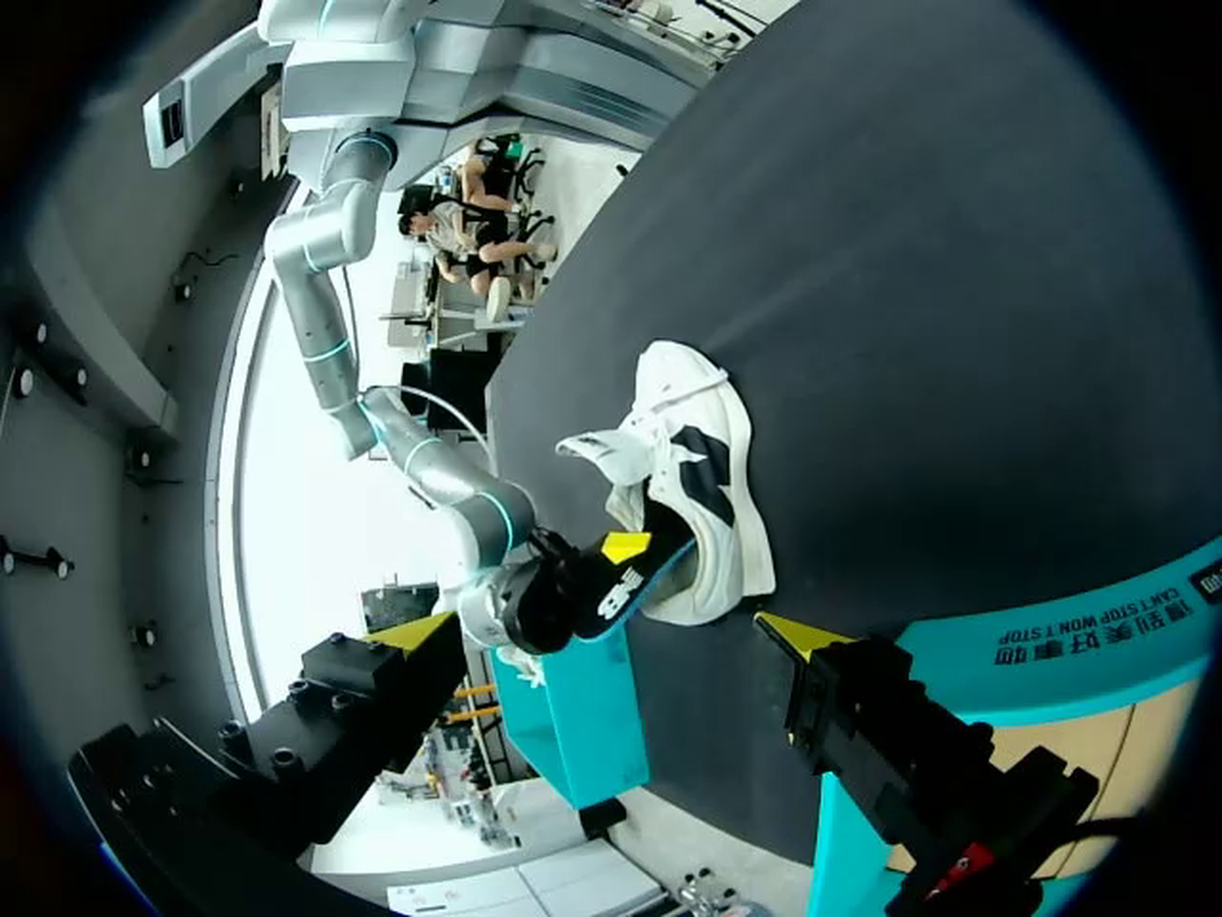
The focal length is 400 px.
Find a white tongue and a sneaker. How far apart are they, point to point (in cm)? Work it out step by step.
White tongue: pixel (617, 453), depth ~ 33.3 cm
Sneaker: pixel (676, 453), depth ~ 35.5 cm
Offset across the image ~ 5.3 cm
Depth offset = 35.5 - 33.3 = 2.2 cm
Distance = sqrt(offset across the image**2 + depth offset**2) = sqrt(5.3**2 + 2.2**2) = 5.7 cm
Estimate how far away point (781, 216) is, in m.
0.307
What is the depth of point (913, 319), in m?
0.219
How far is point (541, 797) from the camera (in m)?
2.174
